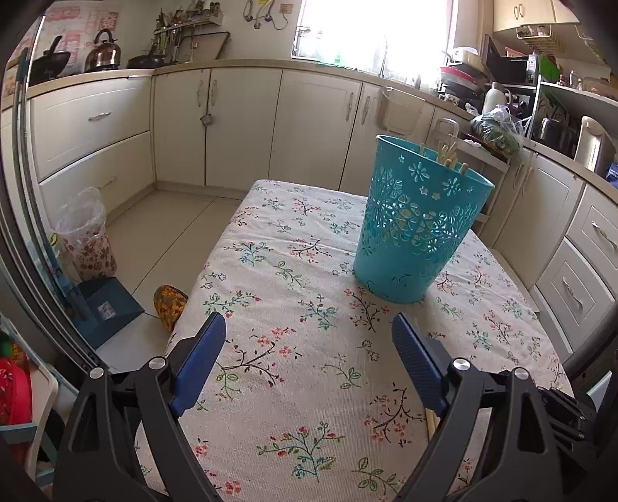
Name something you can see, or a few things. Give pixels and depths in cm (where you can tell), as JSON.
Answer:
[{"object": "slipper", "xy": [170, 305], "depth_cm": 56.9}, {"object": "dustpan", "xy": [104, 309]}, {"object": "teal cut-out basket", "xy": [417, 232], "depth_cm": 19.4}, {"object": "floral tablecloth", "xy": [290, 386], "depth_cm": 15.6}, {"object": "plastic bag", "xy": [85, 232]}]

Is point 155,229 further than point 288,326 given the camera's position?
Yes

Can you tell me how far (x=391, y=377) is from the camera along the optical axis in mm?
173

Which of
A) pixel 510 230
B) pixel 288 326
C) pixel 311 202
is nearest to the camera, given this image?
pixel 288 326

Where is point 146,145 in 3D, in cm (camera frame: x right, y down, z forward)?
(-91.1, -59.8, 102.3)

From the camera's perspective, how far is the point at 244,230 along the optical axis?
0.31 metres

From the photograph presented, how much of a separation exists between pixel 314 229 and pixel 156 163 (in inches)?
51.60

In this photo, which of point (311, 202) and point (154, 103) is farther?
point (154, 103)

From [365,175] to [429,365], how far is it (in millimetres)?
1155

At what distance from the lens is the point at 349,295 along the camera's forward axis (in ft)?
0.82

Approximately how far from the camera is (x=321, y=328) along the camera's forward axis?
20.8 cm

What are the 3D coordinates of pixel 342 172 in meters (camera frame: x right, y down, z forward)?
(0.174, -0.389, 1.125)

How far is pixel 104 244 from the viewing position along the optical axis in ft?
2.00

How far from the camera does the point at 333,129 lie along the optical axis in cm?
100.3

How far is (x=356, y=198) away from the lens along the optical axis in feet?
1.52

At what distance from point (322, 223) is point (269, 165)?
0.90 metres

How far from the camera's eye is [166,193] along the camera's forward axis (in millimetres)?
1245

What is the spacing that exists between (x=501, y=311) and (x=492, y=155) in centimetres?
83.3
